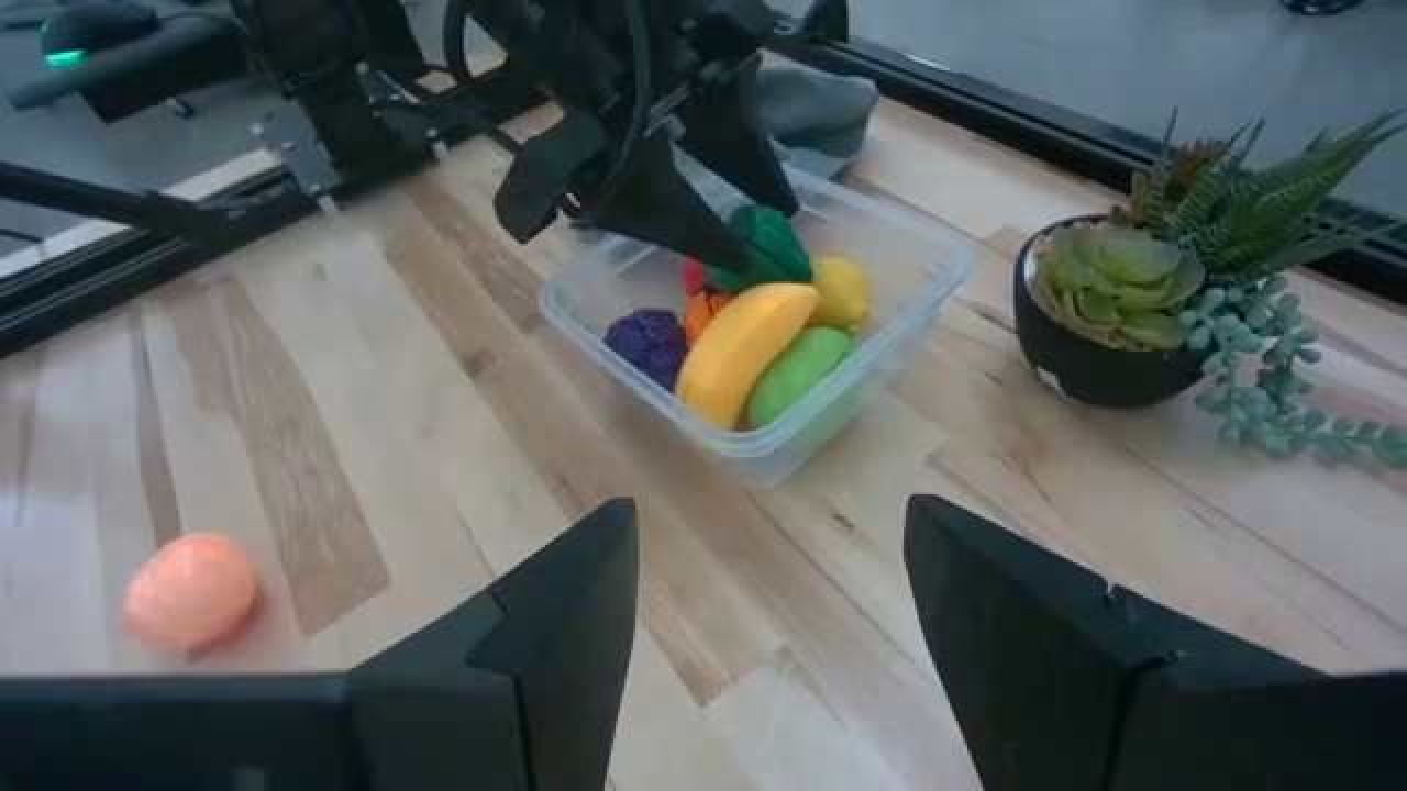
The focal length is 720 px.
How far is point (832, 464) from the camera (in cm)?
35.9
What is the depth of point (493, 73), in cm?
70.6
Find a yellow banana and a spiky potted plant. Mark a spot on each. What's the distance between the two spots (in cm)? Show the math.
Yellow banana: at (744, 348), depth ≈ 33.2 cm
Spiky potted plant: at (1144, 286), depth ≈ 30.4 cm
Gap in the image plane ≈ 17.2 cm
Depth gap = 33.2 - 30.4 = 2.8 cm
Straight-line distance = √(gap in the image plane² + depth gap²) = √(17.2² + 2.8²) = 17.4 cm
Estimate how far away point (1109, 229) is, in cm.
32.9
